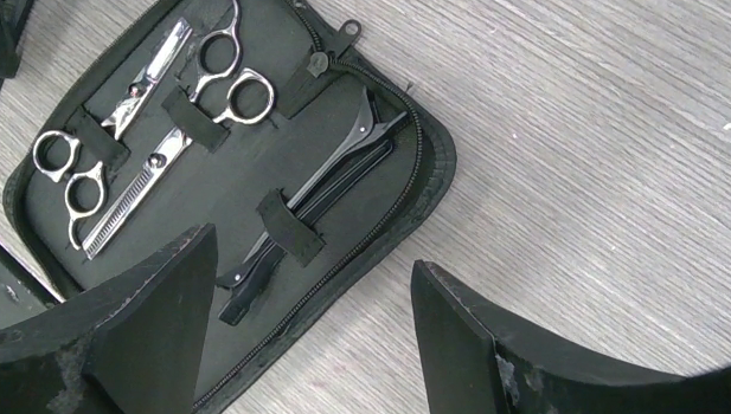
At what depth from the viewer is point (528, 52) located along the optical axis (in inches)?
10.18

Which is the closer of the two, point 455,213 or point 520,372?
point 520,372

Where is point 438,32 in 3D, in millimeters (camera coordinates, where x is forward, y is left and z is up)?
(264, -36, 89)

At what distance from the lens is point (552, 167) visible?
0.26 m

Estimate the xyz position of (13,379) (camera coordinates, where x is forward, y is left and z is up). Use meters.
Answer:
(0.052, 0.038, -0.019)

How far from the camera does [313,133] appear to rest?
0.864 feet

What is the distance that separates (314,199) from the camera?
0.24 meters

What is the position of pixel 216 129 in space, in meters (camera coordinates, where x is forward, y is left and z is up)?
(0.270, 0.081, 0.042)

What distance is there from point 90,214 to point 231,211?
87 millimetres

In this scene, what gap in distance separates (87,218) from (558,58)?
0.27 m

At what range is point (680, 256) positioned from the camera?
0.818 feet

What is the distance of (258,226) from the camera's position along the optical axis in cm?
26.3

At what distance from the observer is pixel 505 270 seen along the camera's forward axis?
259mm

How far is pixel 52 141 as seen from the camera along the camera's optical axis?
0.28 metres

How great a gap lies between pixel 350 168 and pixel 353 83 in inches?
1.93

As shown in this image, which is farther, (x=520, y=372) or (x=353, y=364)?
(x=353, y=364)

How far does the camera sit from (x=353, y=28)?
27.0 cm

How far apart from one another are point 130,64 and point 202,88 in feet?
0.16

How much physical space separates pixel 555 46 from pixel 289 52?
0.13 meters

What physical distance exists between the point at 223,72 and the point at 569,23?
0.575 feet

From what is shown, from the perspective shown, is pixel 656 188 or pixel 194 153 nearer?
pixel 656 188
